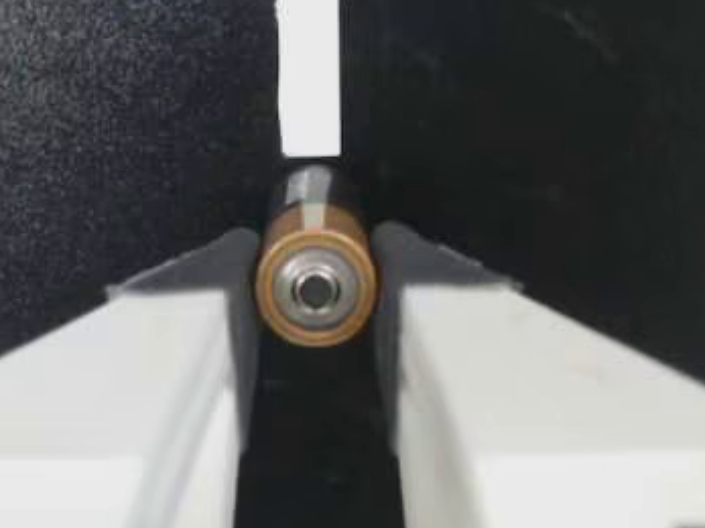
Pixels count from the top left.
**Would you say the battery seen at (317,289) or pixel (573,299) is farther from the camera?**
Pixel (573,299)

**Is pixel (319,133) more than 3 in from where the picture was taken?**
Yes

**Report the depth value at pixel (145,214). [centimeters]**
Approximately 19 cm

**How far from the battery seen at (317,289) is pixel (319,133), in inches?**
Approximately 2 in

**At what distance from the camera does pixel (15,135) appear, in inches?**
Approximately 7 in

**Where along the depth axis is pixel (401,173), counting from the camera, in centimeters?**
Approximately 19 cm

